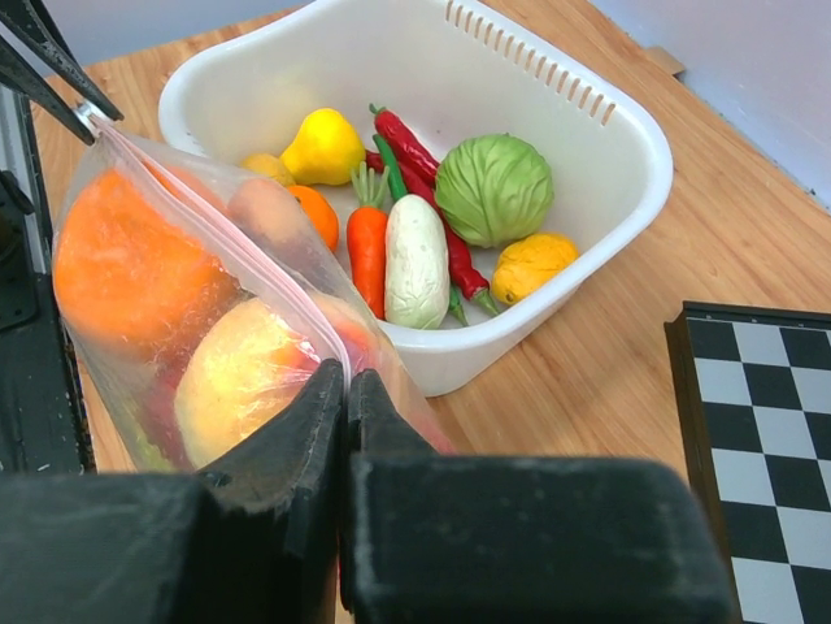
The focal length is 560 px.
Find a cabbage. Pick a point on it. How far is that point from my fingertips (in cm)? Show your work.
Where the fingertips would meet: pixel (349, 376), depth ~ 14.9 cm
Cabbage: pixel (494, 178), depth ~ 44.8 cm
Ahead = object depth - fingertip depth = 44.8 - 14.9 = 29.9 cm
Right of the fingertips ~ 10.4 cm
Down from the fingertips ~ -12.3 cm
Straight-line distance = sqrt(ahead**2 + right**2 + down**2) = sqrt(29.9**2 + 10.4**2 + (-12.3)**2) = 34.0 cm
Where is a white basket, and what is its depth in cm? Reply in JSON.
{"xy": [436, 59], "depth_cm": 52.5}
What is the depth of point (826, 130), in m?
0.541
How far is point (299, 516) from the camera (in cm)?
6.1
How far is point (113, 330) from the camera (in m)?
0.209
